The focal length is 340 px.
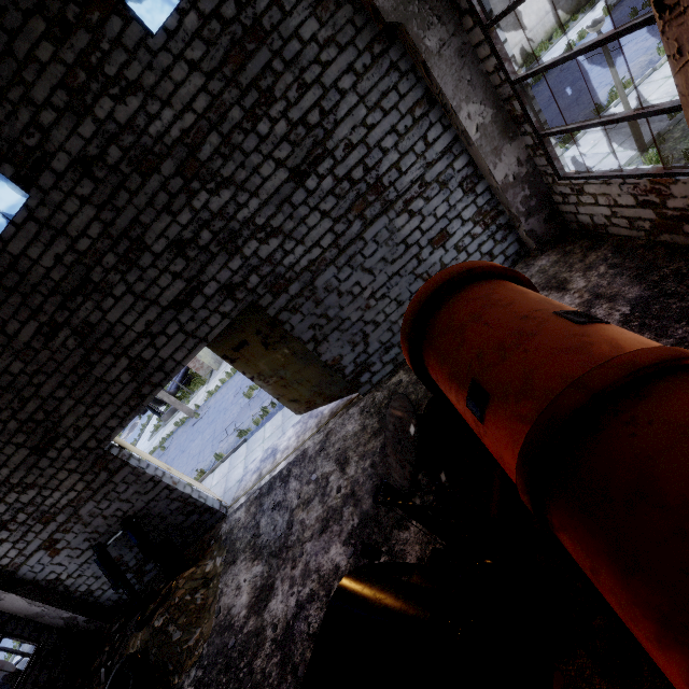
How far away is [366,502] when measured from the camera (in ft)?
22.4

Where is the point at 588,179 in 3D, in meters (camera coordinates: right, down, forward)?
(4.45, -3.02, 6.29)

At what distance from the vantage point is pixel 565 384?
3107mm

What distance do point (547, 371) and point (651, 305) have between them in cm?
359

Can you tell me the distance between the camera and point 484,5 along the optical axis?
5605 millimetres

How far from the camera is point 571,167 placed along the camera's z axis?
10.4 meters

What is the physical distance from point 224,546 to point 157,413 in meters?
22.1

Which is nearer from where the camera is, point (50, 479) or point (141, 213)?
point (141, 213)

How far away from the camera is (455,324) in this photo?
4867 mm

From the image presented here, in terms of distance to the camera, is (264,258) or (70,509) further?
(70,509)

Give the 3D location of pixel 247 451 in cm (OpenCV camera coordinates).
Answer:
(-374, 411, 1322)

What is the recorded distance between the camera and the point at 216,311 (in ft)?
25.4

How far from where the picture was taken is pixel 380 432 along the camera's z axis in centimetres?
801

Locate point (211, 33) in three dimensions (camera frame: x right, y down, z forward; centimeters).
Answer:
(-224, -524, 582)

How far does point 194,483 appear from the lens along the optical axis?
1067 cm

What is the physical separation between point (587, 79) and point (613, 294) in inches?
536

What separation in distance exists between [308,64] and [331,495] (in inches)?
335

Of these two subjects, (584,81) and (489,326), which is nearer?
(489,326)

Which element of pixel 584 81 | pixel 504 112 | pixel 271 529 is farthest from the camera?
pixel 584 81

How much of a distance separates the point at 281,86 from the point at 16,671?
1905cm

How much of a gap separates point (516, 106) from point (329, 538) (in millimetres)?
8970

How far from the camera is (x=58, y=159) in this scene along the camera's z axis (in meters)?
6.18

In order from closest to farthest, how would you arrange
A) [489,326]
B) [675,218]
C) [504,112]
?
[489,326] → [675,218] → [504,112]
